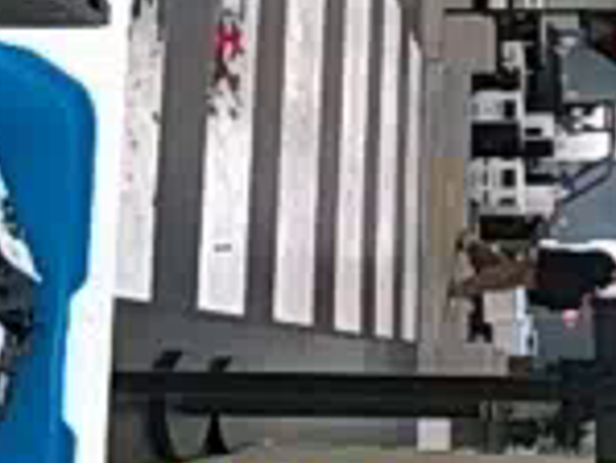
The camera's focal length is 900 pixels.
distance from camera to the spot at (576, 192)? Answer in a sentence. I'd say 7.96 m.
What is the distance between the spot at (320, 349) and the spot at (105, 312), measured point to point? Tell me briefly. About 3.49 m.
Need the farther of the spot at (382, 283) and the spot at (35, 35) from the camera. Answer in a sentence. The spot at (382, 283) is further.
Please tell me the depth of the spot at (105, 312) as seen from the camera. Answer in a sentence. The depth is 0.73 m.
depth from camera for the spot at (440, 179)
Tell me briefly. Maybe 7.64 m.
